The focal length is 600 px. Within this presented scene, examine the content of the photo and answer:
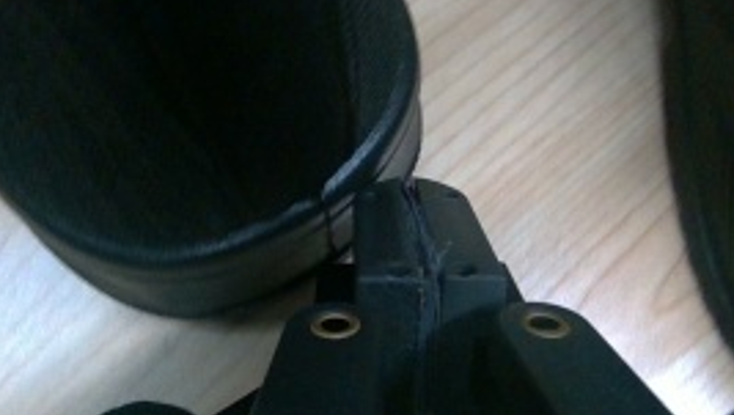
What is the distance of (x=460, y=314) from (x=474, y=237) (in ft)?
0.044

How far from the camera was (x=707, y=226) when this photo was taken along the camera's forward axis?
12.8cm

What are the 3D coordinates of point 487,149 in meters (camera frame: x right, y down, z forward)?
(0.028, -0.013, 0.138)

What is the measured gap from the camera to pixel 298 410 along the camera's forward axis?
0.060 m

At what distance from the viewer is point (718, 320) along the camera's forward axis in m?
0.130

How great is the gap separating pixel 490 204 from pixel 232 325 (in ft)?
0.204

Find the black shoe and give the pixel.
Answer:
(180,130)

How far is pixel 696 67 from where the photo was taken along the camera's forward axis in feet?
0.432

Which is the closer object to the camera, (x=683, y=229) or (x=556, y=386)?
(x=556, y=386)

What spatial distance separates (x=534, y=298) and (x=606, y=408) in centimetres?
7.0

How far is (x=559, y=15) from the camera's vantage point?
0.487ft

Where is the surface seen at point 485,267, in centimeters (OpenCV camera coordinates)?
(1.6, 0.8, 8.3)

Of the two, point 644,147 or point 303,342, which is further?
point 644,147

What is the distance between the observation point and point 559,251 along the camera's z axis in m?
0.133

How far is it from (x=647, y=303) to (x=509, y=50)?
0.066 m

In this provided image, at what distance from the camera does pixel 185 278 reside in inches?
4.21

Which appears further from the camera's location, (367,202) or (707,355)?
(707,355)

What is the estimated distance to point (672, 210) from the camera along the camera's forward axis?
5.39 inches
